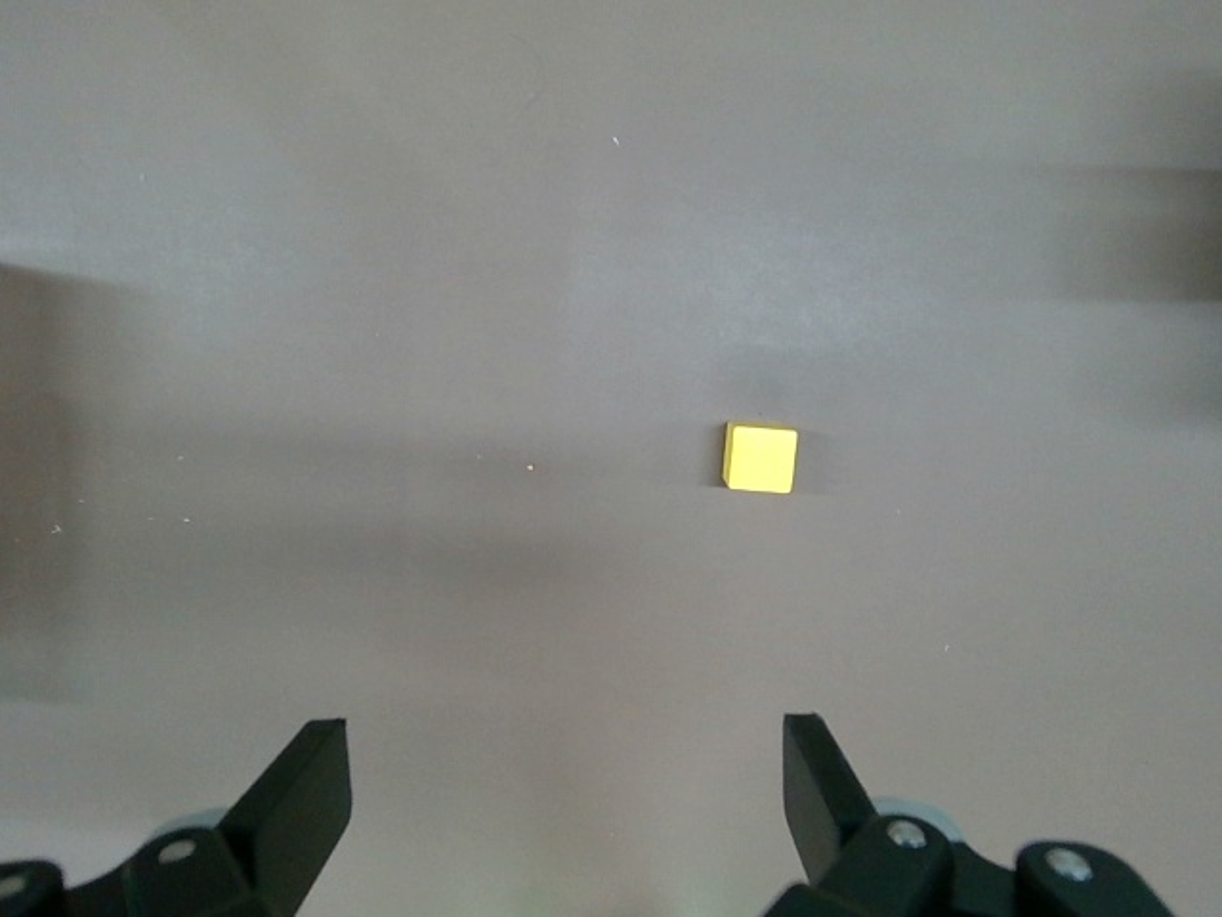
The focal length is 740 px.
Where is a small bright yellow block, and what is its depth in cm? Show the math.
Pixel: (760, 453)
Edge pixels: (723, 455), (796, 462)
Size in pixels = √((796 − 723)² + (462 − 455)²) = 73 px
Real size ≈ 5.6 cm
Distance = focal length × real size / size in pixels = 740 × 5.6 / 73 = 56.8 cm
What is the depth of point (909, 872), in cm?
9.7
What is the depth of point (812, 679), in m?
0.643
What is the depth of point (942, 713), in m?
0.640
